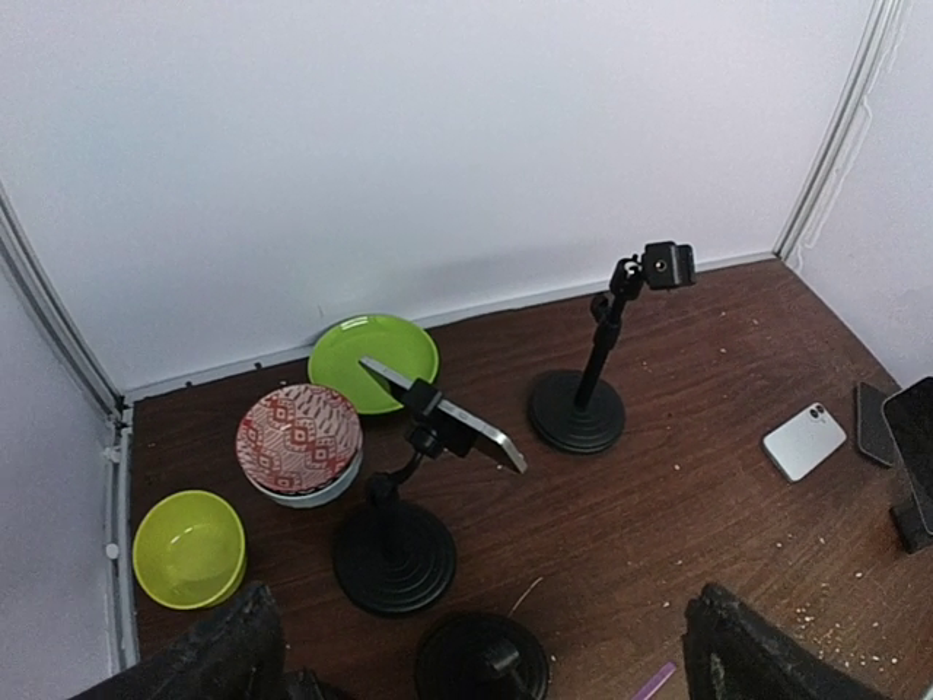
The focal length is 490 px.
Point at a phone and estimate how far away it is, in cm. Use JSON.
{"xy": [811, 436], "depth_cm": 54.0}
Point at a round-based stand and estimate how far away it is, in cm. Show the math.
Pixel: (588, 430)
Edges: (532, 395), (621, 432)
Span in the image = sqrt((621 - 532)**2 + (432 - 395)**2) = 96 px
Actual span ~ 10.7 cm
Distance = focal length * actual span / span in the image = 490 * 10.7 / 96 = 54.6 cm
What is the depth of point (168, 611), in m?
0.358
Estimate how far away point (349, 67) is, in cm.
38.8
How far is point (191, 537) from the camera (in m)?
0.397
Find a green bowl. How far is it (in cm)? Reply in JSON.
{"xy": [190, 546], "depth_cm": 39.2}
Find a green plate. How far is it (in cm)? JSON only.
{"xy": [394, 341], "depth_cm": 59.3}
